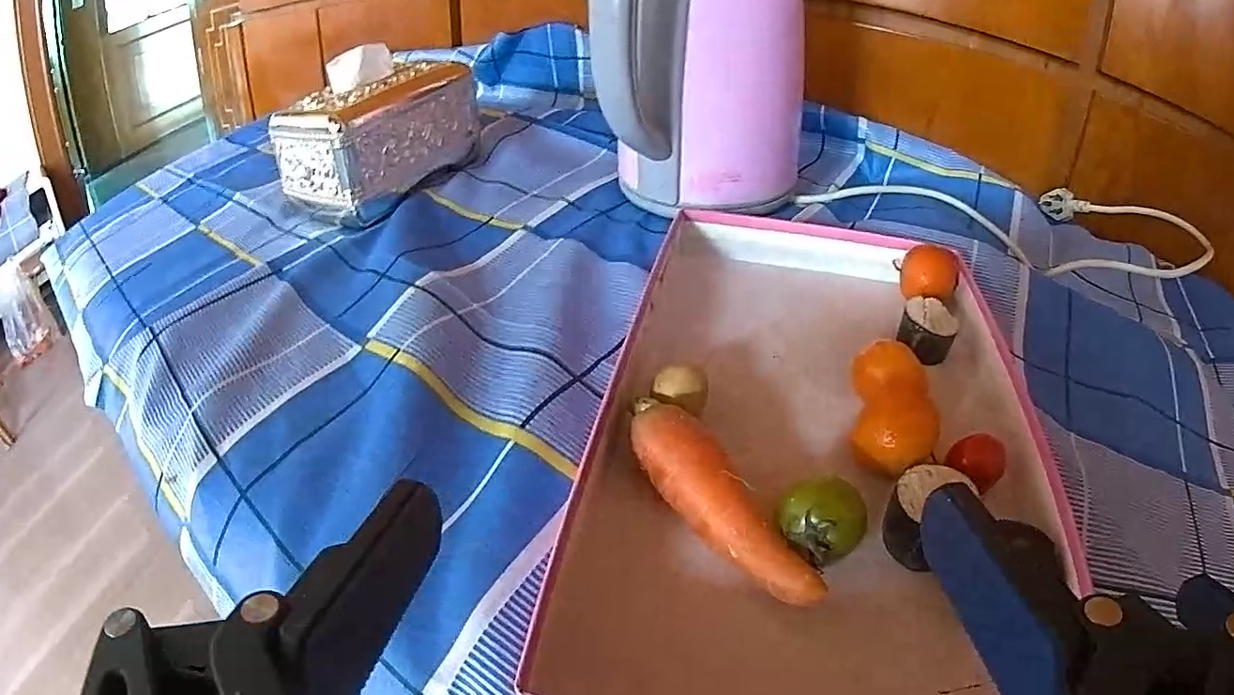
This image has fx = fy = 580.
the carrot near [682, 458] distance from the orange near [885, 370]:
4 in
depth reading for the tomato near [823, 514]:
7 in
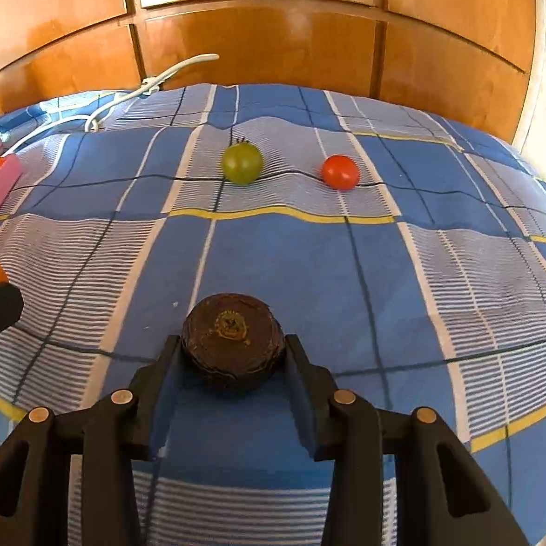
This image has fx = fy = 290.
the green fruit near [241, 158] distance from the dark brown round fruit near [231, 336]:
6 in
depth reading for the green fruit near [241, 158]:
8 in
